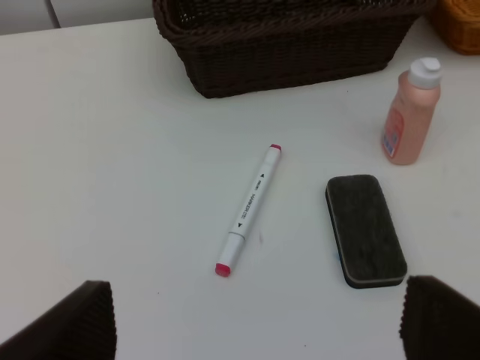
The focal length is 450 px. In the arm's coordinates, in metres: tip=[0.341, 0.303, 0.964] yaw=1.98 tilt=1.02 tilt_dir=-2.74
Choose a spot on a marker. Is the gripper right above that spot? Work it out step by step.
Marker: pixel (250, 208)
Going straight down, the gripper lands: below the image
Gap right in the image ≈ 0.008 m
Gap up in the image ≈ 0.192 m
Image right, in the arm's axes = (cos(yaw), sin(yaw)) = (cos(1.98), sin(1.98)) = (-0.398, 0.917)
Image up, in the arm's axes = (-sin(yaw), cos(yaw)) = (-0.917, -0.398)
Move = gap right * image right + gap up * image up = 0.008 * (-0.398, 0.917) + 0.192 * (-0.917, -0.398) = (-0.179, -0.069) m
Goal = tip + move = (0.341, 0.303) + (-0.179, -0.069) = (0.162, 0.234) m
Distance to move = sqrt((-0.179)^2 + (-0.069)^2) = 0.192 m
Lined up (within 0.02 m)? 0.192 >= 0.02, so no
